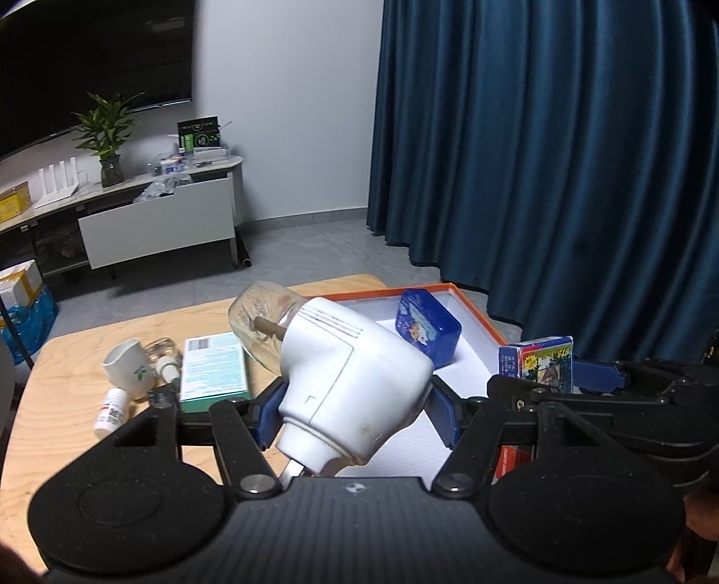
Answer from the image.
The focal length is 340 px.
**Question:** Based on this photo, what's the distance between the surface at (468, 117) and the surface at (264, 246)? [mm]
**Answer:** I get 1074 millimeters.

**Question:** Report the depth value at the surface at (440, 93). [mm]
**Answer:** Looks like 1061 millimeters.

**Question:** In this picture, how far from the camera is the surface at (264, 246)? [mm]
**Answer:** Estimated at 1559 millimeters.

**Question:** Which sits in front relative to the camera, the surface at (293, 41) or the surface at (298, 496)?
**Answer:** That would be the surface at (298, 496).

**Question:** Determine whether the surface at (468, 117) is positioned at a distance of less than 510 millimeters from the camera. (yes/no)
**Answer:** No.

